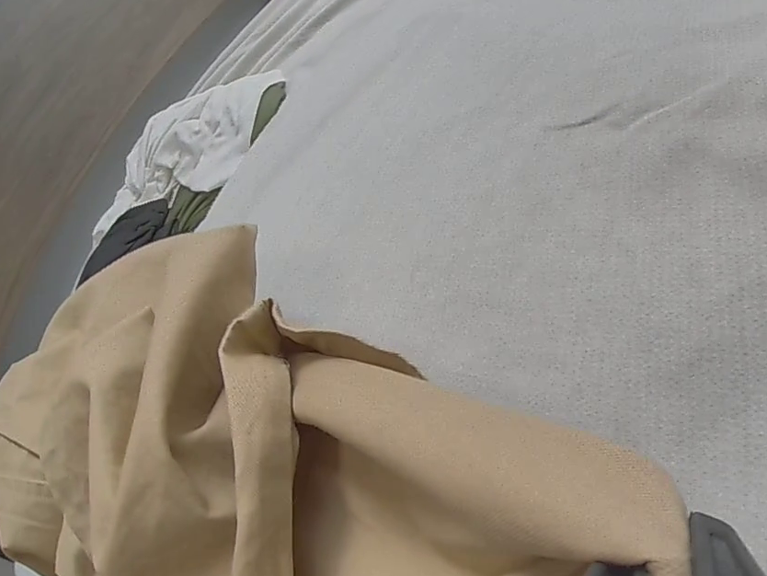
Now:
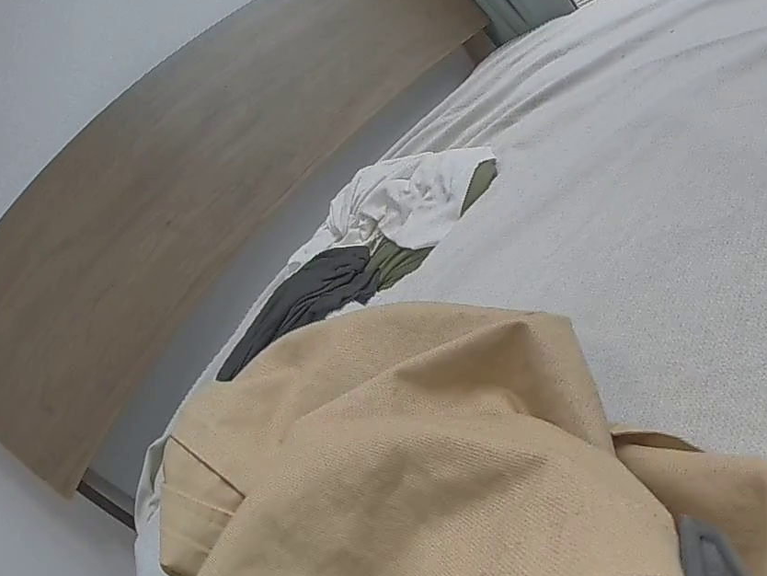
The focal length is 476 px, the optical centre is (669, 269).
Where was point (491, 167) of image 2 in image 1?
[279, 91]
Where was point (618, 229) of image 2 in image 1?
[386, 132]
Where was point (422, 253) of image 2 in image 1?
[214, 194]
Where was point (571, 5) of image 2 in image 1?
out of view
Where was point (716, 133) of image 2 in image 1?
[487, 22]
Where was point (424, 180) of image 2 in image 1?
[213, 116]
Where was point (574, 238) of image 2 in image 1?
[347, 149]
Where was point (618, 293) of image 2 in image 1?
[381, 195]
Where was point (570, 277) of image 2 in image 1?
[341, 188]
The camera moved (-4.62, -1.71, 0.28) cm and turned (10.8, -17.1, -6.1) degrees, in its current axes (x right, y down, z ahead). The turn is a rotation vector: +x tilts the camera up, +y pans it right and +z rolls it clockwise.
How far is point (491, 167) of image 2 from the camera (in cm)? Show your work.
Match in image 1: (279, 91)
Lens distortion: too large to triangulate
Estimated depth ≈ 49.9 cm
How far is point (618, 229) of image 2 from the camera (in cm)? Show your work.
Match in image 1: (386, 132)
Lens distortion: too large to triangulate
Estimated depth ≈ 30.0 cm
